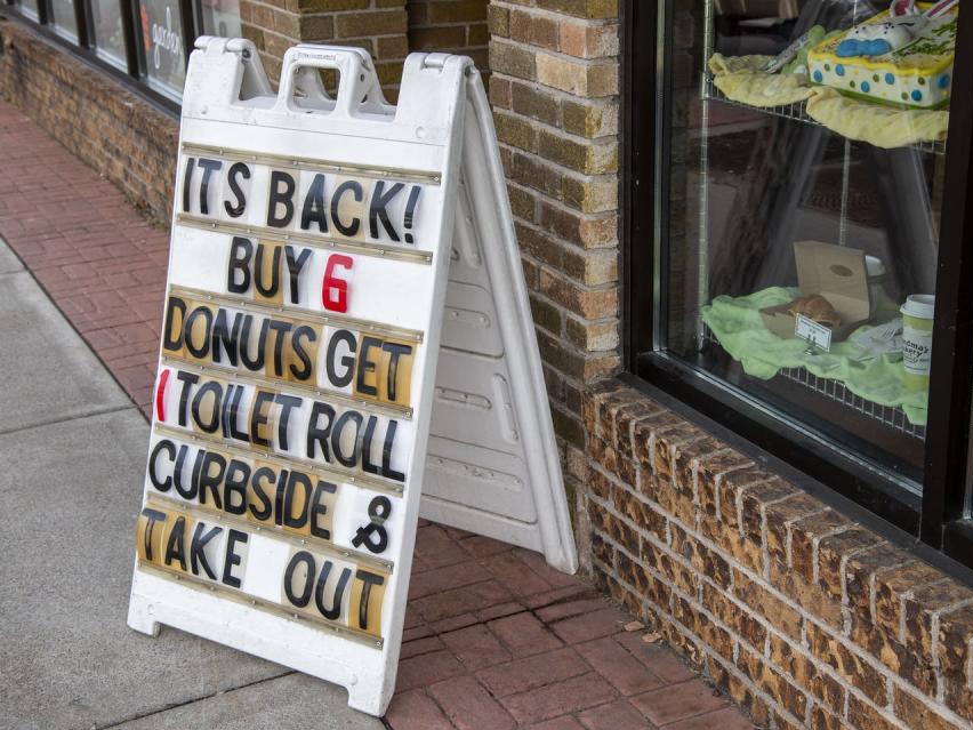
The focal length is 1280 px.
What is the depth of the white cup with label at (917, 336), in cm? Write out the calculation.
Endpoints: (918, 294), (912, 388)
True span ≈ 19.7 cm
Span in the image = √((918 − 912)² + (388 − 294)²) = 94 px
Distance = focal length × true span ÷ span in the image = 1280 × 19.7 ÷ 94 = 268.3 cm
